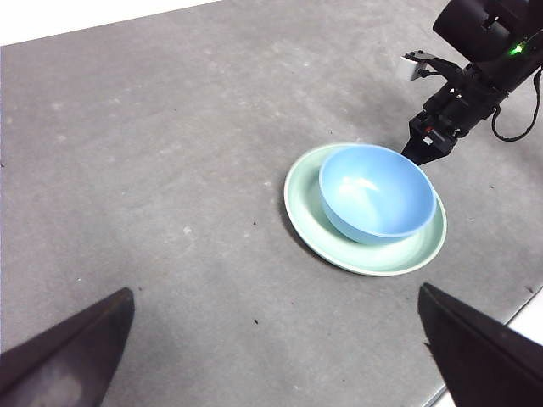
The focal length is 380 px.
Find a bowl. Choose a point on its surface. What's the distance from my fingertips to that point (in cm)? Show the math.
Where the fingertips would meet: pixel (281, 296), depth ≈ 12.3 cm
Bowl: pixel (377, 197), depth ≈ 50.6 cm
Forward = object depth − fingertip depth = 50.6 − 12.3 = 38.3 cm
Right of the fingertips ≈ 13.0 cm
Down from the fingertips ≈ -3.9 cm
Straight-line distance = √(forward² + right² + down²) = √(38.3² + 13.0² + (-3.9)²) = 40.6 cm
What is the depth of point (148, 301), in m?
0.389
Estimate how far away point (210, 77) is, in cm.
64.2
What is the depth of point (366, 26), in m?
0.816
